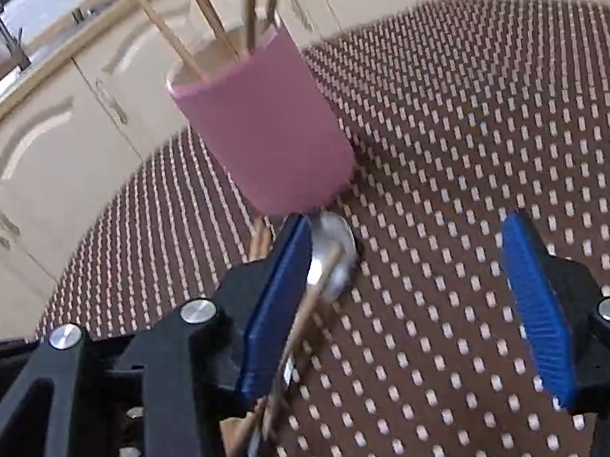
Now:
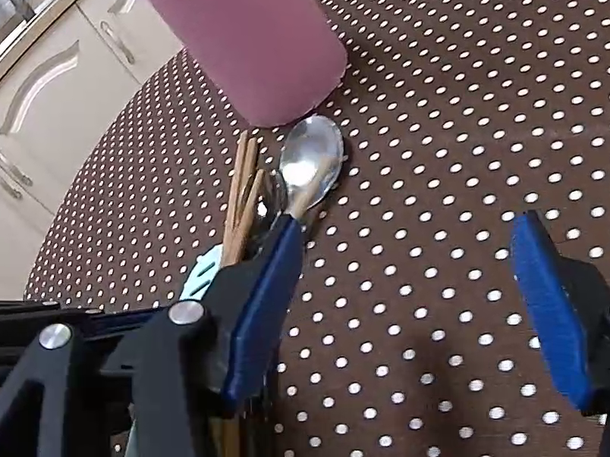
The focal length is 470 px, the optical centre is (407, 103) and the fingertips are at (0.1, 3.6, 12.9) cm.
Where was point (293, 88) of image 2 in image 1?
[304, 184]
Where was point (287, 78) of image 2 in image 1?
[302, 177]
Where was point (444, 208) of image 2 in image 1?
[450, 307]
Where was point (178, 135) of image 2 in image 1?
[186, 214]
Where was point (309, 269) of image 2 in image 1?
[327, 356]
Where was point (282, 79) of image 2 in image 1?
[297, 178]
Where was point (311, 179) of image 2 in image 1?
[326, 277]
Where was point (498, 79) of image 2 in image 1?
[499, 188]
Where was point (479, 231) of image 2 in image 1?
[482, 327]
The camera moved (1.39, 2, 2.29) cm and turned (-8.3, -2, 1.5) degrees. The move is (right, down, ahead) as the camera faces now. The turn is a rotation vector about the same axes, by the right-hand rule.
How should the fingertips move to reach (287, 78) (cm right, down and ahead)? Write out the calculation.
Same point in image 1: (302, 177)
Lens distortion: small
Corrected for the turn = (302, 177) rotated by (8.3, 2, -1.5) degrees = (321, 110)
Shift in x = 321 - 287 = 34 px
Pixels from centre = 321 - 407 = -86 px
Depth = (focal length * move right - pixels from centre * move ahead) / shift = (470 * 1.39 - (-86) * 2.29) / 34 = (653.3 - (-196.94)) / 34 = 850.24 / 34 = 25.0 cm
Right of the camera = (x - centre x) * depth / focal length = (287 - 407) * 25.0 / 470 = -6.4 cm
Down from the camera = (y - centre y) * depth / focal length = (78 - 103) * 25.0 / 470 = -1.3 cm
From the fingertips = (right, down, depth) - fingertips = (-6.4, -1.3, 25.0) - (0.1, 3.6, 12.9) = (-6.5, -4.9, 12.1) cm
Would closing now pinch that exact spot? no
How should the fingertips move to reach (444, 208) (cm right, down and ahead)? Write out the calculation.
Same point in image 1: (450, 307)
Lens distortion: too large to triangulate
Estimated depth: about 18.6 cm
Right of the camera = (x - centre x) * depth / focal length = (444 - 407) * 18.6 / 470 = 1.5 cm
Down from the camera = (y - centre y) * depth / focal length = (208 - 103) * 18.6 / 470 = 4.2 cm
From the fingertips = (right, down, depth) - fingertips = (1.5, 4.2, 18.6) - (0.1, 3.6, 12.9) = (1.4, 0.6, 5.7) cm
Would closing now pinch that exact spot? no
